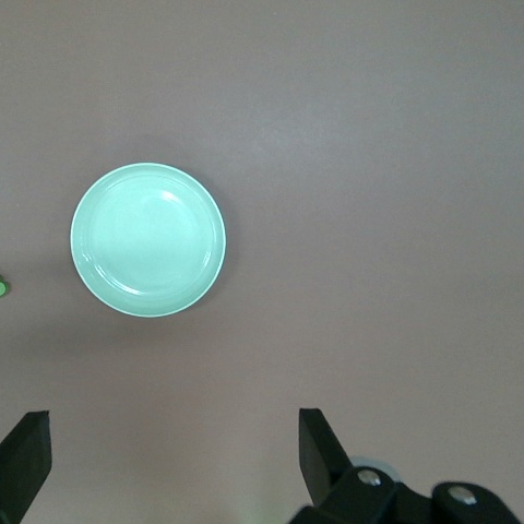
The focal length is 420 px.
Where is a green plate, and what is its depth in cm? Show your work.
Location: (146, 241)
Opposite edges: (70, 240), (226, 240)
Apparent size = 226 − 70 = 156 px
Real size ≈ 20.0 cm
Distance = focal length × real size / apparent size = 420 × 20.0 / 156 = 53.8 cm
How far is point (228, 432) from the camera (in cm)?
61.3
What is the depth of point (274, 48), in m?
0.525
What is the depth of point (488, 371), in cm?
59.7
